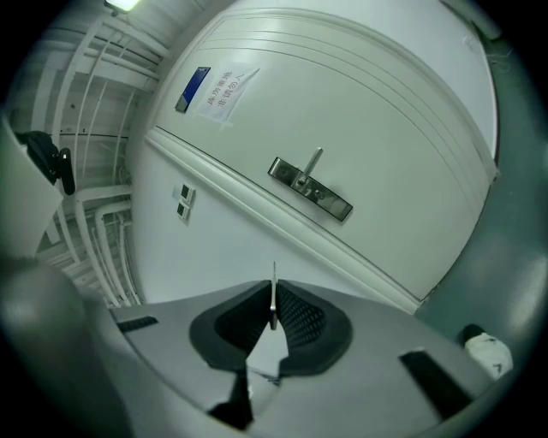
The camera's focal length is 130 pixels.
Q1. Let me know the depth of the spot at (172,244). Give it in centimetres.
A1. ~72.8 cm

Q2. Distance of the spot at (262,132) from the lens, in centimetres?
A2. ~43.7 cm

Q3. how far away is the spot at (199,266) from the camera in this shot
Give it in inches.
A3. ~27.7 in

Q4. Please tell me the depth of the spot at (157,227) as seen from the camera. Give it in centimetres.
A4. ~73.8 cm

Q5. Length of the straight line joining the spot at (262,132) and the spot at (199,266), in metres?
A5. ~0.798 m

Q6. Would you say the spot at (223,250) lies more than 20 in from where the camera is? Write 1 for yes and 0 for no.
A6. 1

